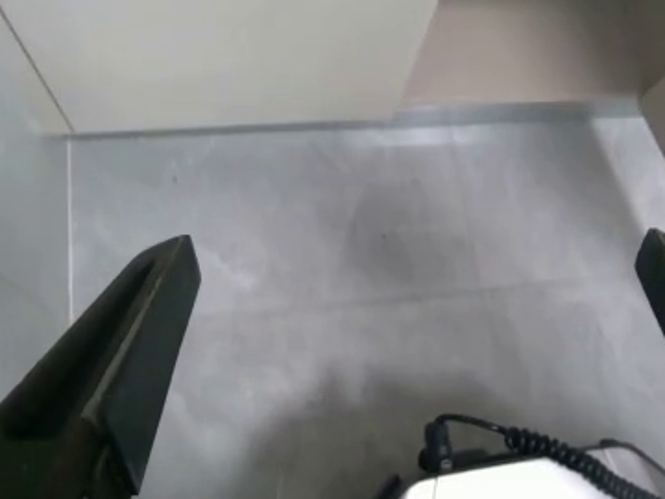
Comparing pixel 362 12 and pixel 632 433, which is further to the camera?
pixel 632 433

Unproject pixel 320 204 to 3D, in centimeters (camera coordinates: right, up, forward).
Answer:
(-1.6, 6.4, 87.2)

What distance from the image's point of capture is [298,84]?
694 mm

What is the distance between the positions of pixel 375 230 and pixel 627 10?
0.502 meters

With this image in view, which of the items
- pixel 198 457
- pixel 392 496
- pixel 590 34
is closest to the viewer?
pixel 392 496

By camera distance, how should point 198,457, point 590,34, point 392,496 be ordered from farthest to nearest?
point 590,34
point 198,457
point 392,496

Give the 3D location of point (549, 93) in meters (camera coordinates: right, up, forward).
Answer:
(0.296, 0.213, 0.815)

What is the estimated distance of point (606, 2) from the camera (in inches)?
35.33

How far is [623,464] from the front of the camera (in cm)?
57.1

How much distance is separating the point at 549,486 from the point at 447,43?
23.01 inches

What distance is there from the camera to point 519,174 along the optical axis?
0.935 m

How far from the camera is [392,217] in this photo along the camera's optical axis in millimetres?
885

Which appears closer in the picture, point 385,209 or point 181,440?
point 181,440

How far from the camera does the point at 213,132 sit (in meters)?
0.871

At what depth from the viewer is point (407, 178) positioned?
90.4 centimetres

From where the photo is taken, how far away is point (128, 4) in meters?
0.547

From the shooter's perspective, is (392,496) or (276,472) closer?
(392,496)

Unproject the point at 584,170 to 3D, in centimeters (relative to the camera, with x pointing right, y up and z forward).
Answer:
(40.5, 12.7, 95.4)

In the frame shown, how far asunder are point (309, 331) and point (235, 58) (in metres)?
0.364

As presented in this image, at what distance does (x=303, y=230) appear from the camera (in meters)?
0.860

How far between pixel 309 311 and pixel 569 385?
389 mm

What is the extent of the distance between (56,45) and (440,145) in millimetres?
542

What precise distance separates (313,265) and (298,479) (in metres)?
0.285
